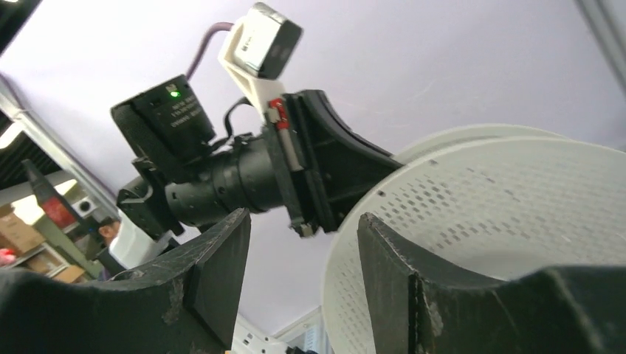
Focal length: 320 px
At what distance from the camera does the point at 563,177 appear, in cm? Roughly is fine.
14 centimeters
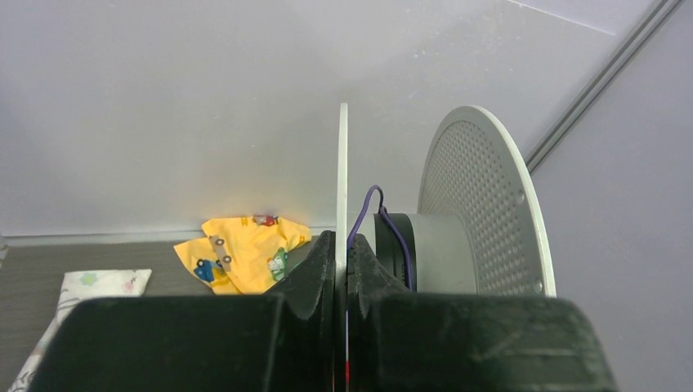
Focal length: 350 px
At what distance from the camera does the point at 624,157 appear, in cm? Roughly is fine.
73 centimeters
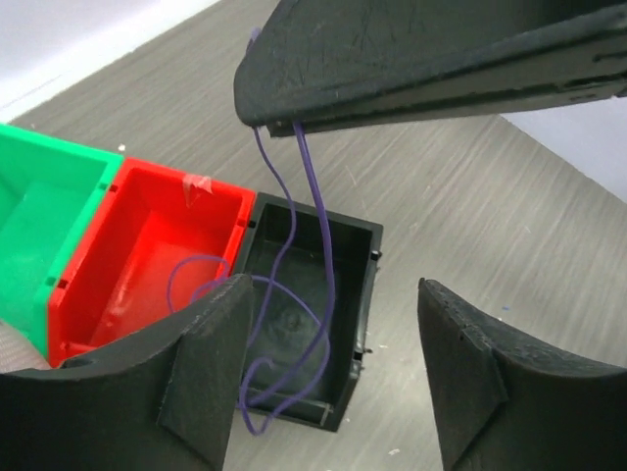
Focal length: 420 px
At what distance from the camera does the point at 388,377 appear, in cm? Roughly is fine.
41 centimeters
